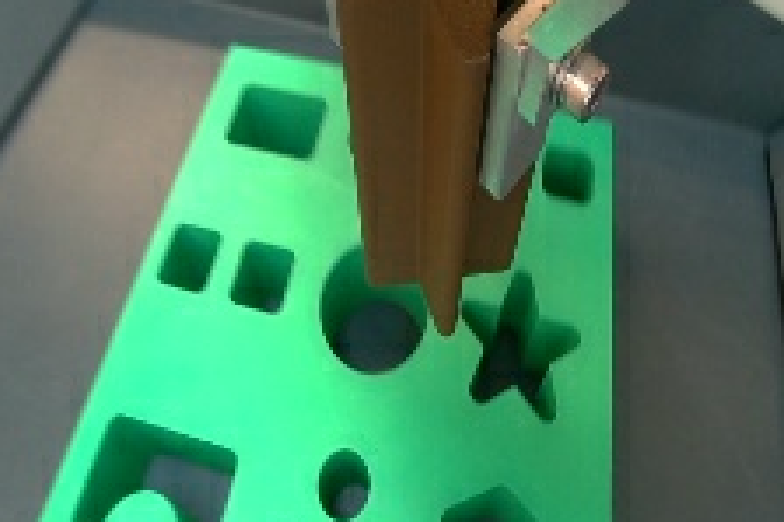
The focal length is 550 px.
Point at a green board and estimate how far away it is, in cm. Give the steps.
Location: (330, 457)
Endpoints: (110, 350), (610, 350)
Size in the image = 610 - 110 = 500 px
True size ≈ 22.9 cm
Distance from the camera = focal length · true size / size in the image = 550 · 22.9 / 500 = 25.2 cm
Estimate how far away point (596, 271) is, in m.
0.264
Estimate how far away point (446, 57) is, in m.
0.109
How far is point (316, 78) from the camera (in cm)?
31.6
